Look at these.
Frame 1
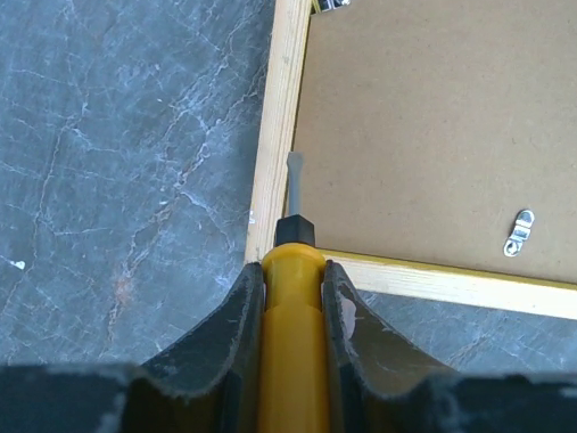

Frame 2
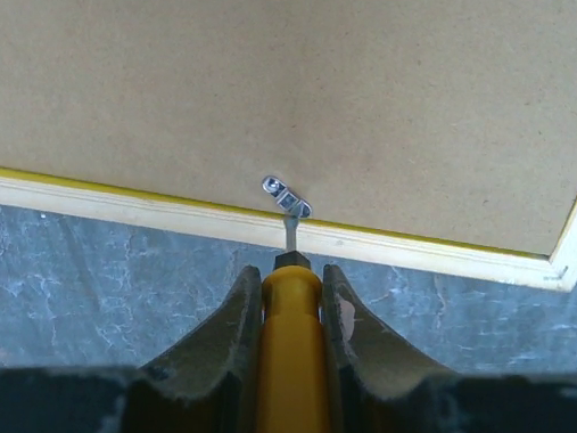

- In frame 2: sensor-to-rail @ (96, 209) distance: 9.2 inches.
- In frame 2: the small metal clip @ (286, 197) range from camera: 8.4 inches.
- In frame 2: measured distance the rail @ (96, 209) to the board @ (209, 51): 3.8 inches.
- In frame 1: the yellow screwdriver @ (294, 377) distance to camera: 3.9 inches.
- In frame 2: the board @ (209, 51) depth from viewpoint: 7.2 inches.
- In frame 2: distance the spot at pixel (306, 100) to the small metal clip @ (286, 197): 1.7 inches.
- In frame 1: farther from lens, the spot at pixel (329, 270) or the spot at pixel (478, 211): The spot at pixel (478, 211).
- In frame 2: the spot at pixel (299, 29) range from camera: 6.9 inches.
